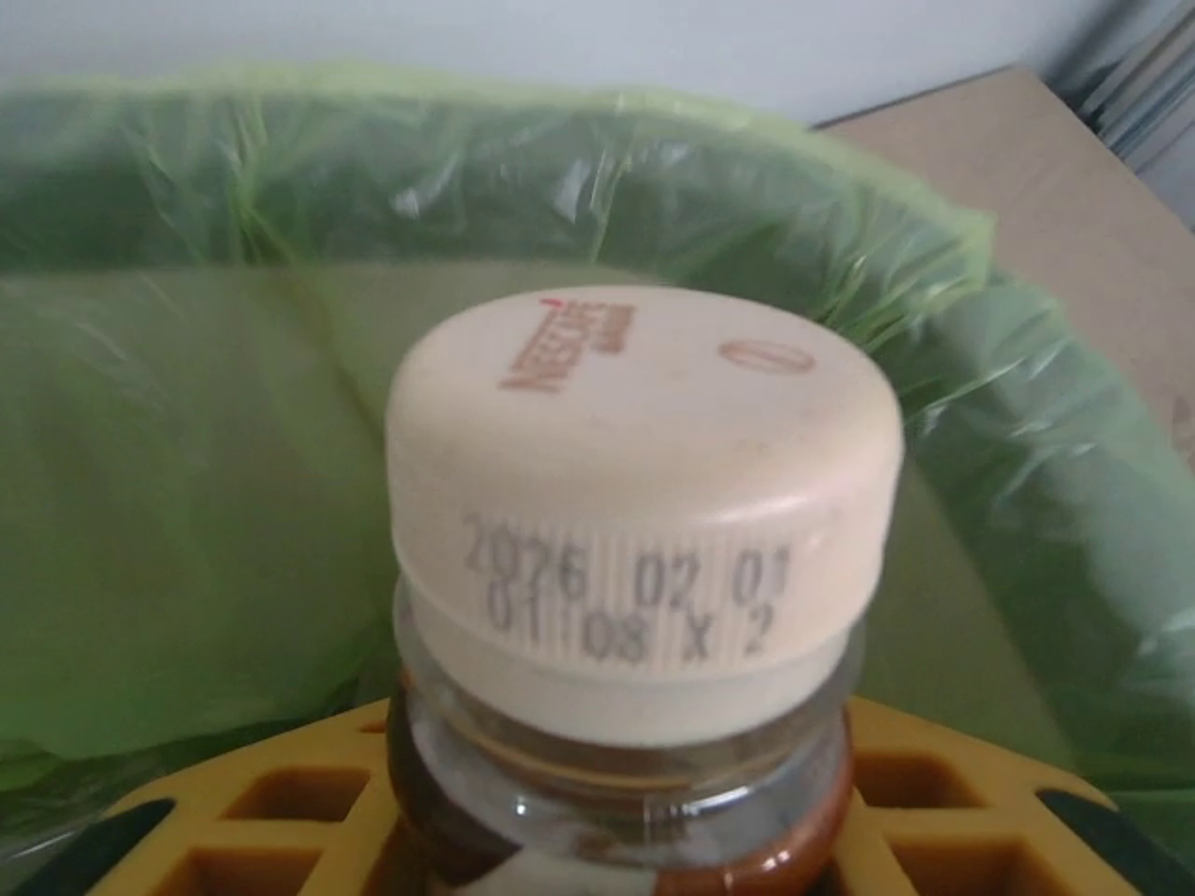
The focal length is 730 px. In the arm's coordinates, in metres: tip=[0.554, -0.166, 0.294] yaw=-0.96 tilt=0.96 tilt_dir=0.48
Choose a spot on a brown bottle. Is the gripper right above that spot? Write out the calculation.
Brown bottle: at (635, 560)
Where the gripper would land: (596, 708)
Offset right in the image ≈ -0.007 m, after correcting for the viewing angle (in raw pixels, the point is right of the landing spot)
Offset up in the image ≈ 0.002 m
Image right, in the arm's axes = (cos(yaw), sin(yaw)) = (cos(-0.96), sin(-0.96)) = (0.574, -0.819)
Image up, in the arm's axes = (-sin(yaw), cos(yaw)) = (0.819, 0.574)
Move = offset right × image right + offset up × image up = -0.007 × (0.574, -0.819) + 0.002 × (0.819, 0.574) = (-0.002, 0.007) m
Target = tip + move = (0.554, -0.166) + (-0.002, 0.007) = (0.552, -0.159) m
Length of the move = √((-0.002)² + 0.007²) = 0.007 m
Lined up (within 0.02 m)? 0.007 < 0.02, so yes
